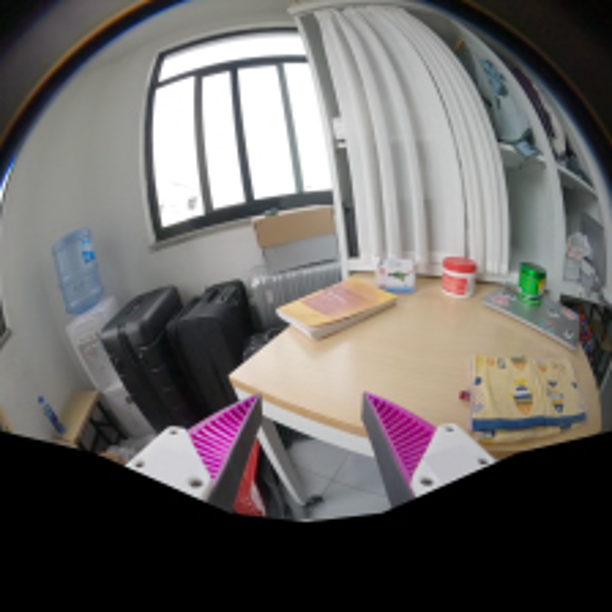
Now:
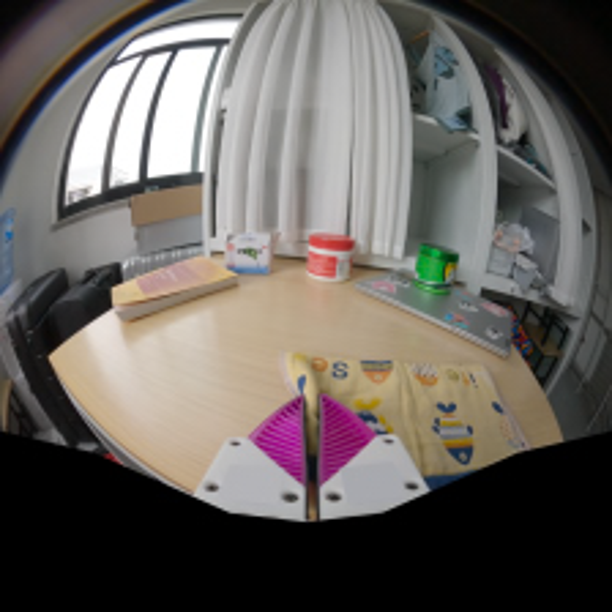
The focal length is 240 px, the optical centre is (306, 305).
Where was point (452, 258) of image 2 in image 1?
[542, 275]
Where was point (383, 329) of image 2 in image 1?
[506, 335]
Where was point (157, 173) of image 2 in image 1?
[263, 195]
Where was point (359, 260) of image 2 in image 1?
[478, 278]
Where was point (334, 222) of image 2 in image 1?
[457, 246]
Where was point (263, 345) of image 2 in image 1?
[440, 351]
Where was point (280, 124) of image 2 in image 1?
[399, 157]
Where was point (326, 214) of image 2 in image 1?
[449, 238]
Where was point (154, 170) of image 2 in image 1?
[260, 192]
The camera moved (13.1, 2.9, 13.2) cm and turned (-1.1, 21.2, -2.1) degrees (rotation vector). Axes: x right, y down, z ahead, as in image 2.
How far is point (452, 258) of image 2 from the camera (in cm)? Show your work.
Match in image 1: (542, 275)
Lens distortion: too large to triangulate
Estimated depth ~ 40.0 cm
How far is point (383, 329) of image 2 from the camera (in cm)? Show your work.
Match in image 1: (506, 335)
Lens distortion: too large to triangulate
Estimated depth ~ 32.6 cm
